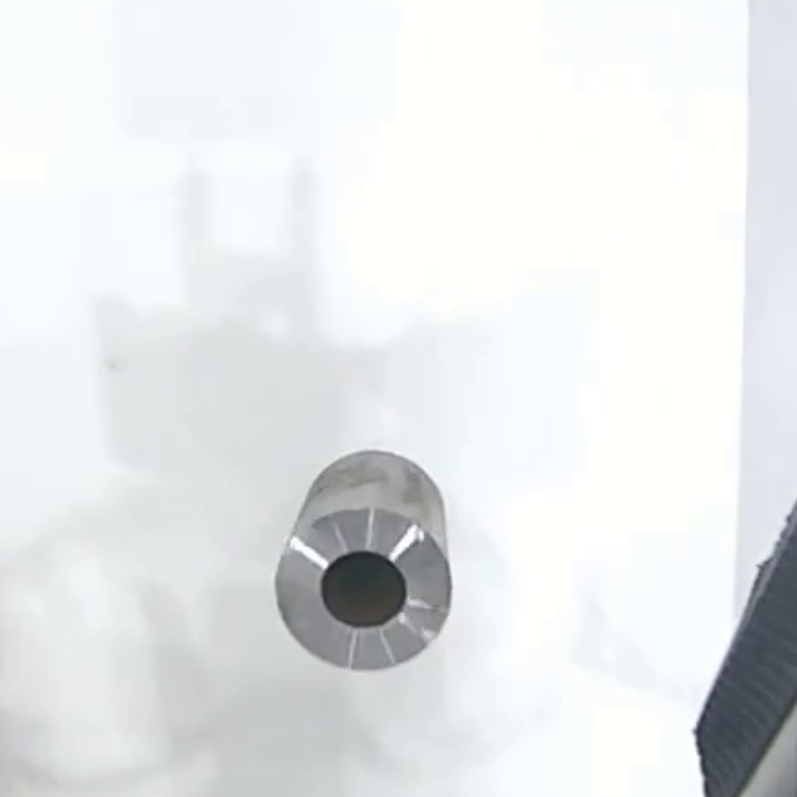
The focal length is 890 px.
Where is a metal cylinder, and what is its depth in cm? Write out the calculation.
Location: (362, 565)
Edges: (278, 560), (446, 560)
Size in pixels = 446 - 278 = 168 px
Actual size: about 3.6 cm
Distance = focal length * actual size / size in pixels = 890 * 3.6 / 168 = 19.1 cm
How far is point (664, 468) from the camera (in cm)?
23.4
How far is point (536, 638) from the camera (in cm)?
24.7
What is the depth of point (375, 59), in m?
0.208
